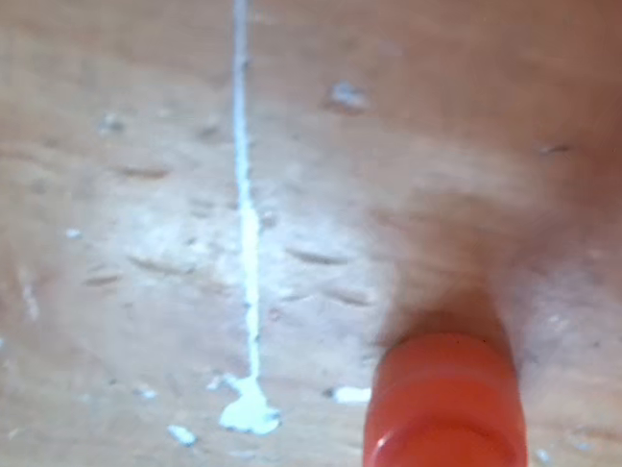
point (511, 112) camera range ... 8.5 cm.
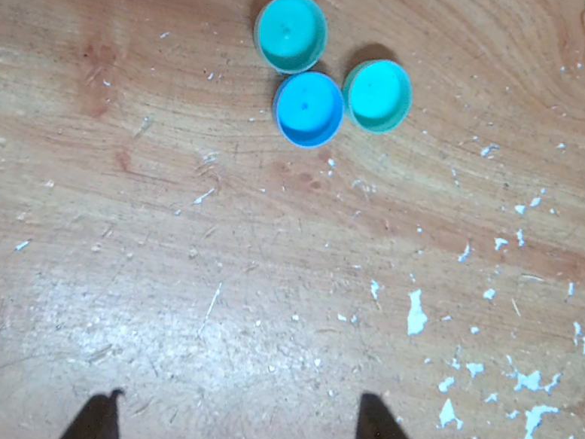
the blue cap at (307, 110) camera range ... 19.2 cm.
